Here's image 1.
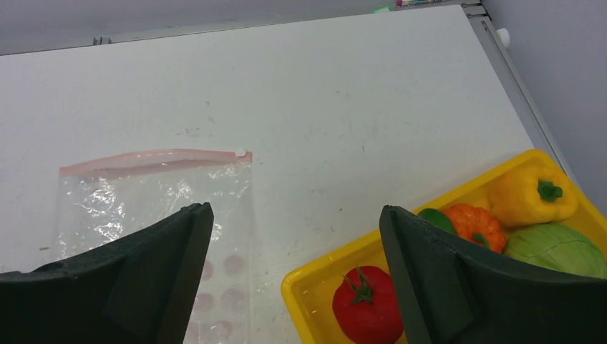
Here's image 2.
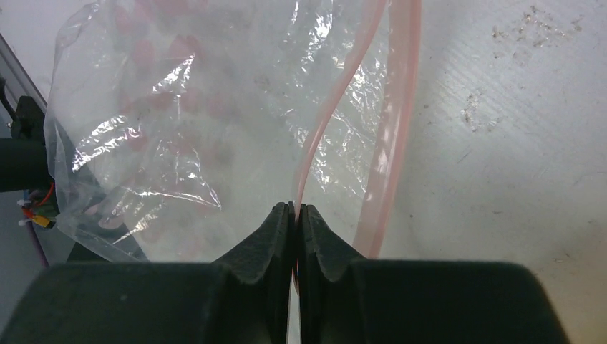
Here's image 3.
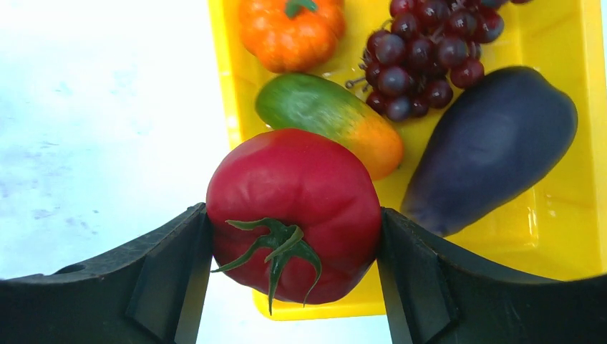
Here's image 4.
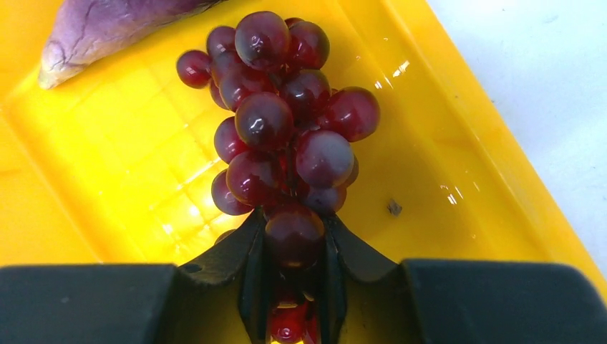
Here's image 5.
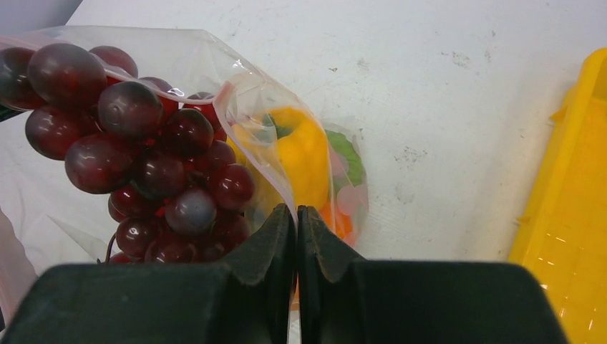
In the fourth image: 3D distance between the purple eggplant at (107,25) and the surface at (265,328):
16.0 centimetres
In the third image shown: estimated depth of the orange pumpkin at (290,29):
21.9 centimetres
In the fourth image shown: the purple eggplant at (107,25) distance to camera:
15.3 centimetres
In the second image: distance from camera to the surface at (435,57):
18.3 centimetres
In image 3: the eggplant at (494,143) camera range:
19.3 centimetres
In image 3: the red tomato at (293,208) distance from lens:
11.6 centimetres
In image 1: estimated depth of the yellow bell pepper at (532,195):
34.5 centimetres
